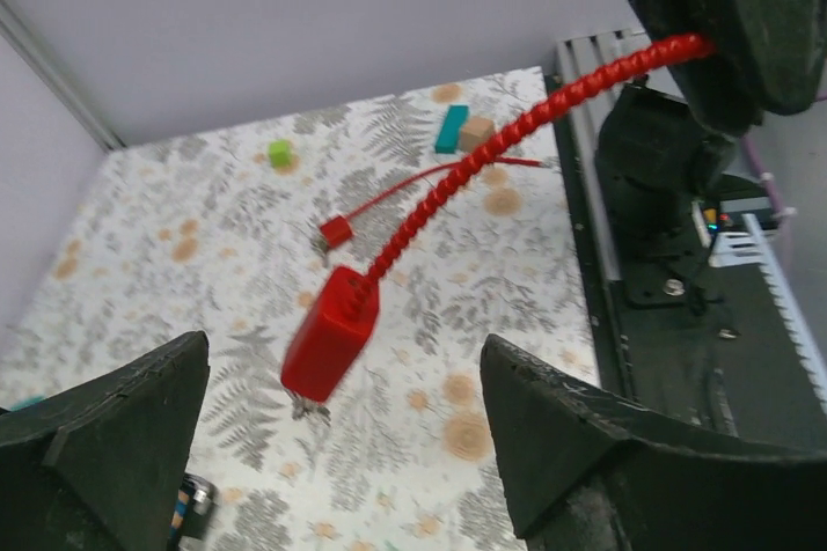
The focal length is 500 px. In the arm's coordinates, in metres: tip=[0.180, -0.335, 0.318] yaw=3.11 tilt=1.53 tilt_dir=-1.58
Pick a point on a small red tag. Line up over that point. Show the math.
Small red tag: at (333, 336)
Going straight down, the gripper lands at: (340, 345)
Gap right in the picture ≈ 0.000 m
Gap up in the picture ≈ 0.000 m
Picture right, in the arm's axes = (cos(yaw), sin(yaw)) = (cos(3.11), sin(3.11)) = (-1.000, 0.032)
Picture up, in the arm's axes = (-sin(yaw), cos(yaw)) = (-0.032, -1.000)
Move = gap right · picture right + gap up · picture up = 0.000 · (-1.000, 0.032) + 0.000 · (-0.032, -1.000) = (0.000, 0.000) m
New position = tip + move = (0.180, -0.335) + (0.000, 0.000) = (0.180, -0.335) m
Distance to move = √(0.000² + 0.000²) = 0.000 m
Lined up before the move (within 0.02 m)? 0.000 < 0.02, so yes
